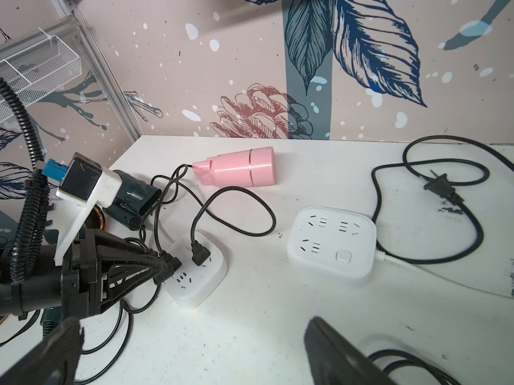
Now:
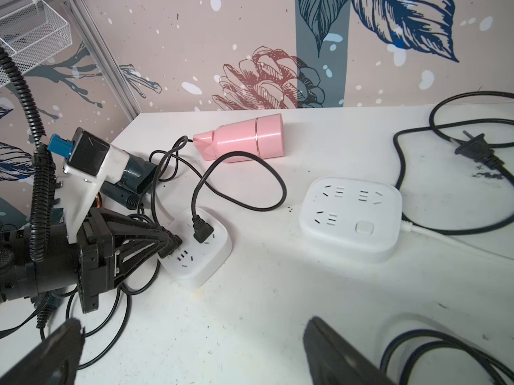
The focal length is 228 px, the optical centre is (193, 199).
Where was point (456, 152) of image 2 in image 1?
[425, 187]
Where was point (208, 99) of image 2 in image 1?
[206, 125]
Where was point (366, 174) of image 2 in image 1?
[347, 205]
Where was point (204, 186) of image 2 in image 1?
[204, 213]
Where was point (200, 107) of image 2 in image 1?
[199, 133]
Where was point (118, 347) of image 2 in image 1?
[120, 363]
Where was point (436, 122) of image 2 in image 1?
[408, 160]
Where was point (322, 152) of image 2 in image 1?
[309, 182]
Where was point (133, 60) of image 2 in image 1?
[137, 87]
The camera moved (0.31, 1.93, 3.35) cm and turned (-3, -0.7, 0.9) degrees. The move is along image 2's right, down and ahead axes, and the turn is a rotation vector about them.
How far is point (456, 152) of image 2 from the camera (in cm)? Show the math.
Same point in image 1: (425, 187)
Lens distortion: small
Corrected for the turn = (425, 187) rotated by (3, 0.7, -0.9) degrees = (432, 171)
Disparity in x = 432 − 456 = -24 px
Pixels from centre = 432 − 193 = 239 px
Depth = (focal length × move right − pixels from centre × move ahead) ÷ disparity = (228 × 0.31 − 239 × 3.35) ÷ (-24) = (70.68 − 800.65) ÷ (-24) = -729.97 ÷ (-24) = 30.4 cm
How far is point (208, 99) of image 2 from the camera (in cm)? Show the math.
Same point in image 1: (206, 125)
Lens distortion: small, but non-square pixels can throw off triangulation
Estimated depth ≈ 62.7 cm
